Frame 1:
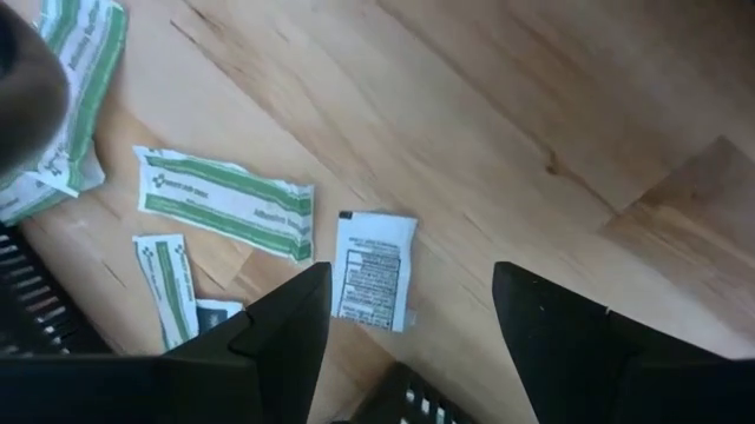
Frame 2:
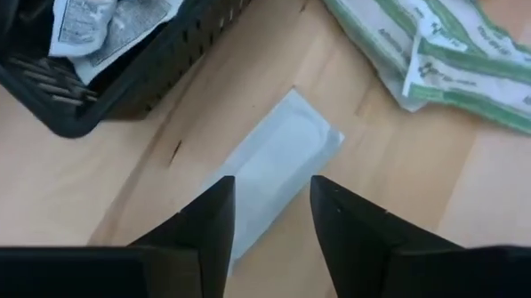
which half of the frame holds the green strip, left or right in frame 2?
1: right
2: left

1

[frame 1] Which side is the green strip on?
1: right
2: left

2

